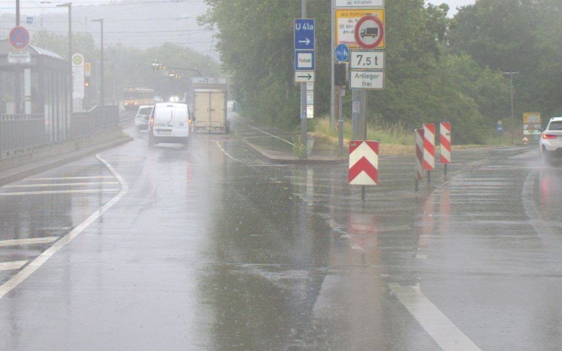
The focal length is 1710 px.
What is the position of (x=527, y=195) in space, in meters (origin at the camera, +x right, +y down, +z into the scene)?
(4.17, 0.34, 29.13)

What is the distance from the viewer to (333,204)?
2951cm

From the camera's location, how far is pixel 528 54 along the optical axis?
29.1m

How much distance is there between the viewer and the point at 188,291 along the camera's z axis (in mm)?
29412

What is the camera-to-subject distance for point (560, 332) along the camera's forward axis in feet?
94.8

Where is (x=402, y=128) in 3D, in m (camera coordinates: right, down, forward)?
(2.08, -0.81, 29.40)

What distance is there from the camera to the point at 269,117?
29.4 meters

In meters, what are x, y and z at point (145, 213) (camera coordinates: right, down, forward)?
(-2.32, 0.65, 29.25)

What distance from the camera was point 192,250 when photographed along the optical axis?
29.3m

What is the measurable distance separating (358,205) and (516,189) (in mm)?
2690

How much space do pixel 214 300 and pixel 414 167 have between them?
411 cm

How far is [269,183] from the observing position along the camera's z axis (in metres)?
29.4

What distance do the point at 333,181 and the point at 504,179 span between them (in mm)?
2903

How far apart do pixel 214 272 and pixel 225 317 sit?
791 mm

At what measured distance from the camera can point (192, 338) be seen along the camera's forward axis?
29162mm

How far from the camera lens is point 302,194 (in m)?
29.4

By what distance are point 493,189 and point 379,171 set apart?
196cm

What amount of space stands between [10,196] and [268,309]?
15.7 ft
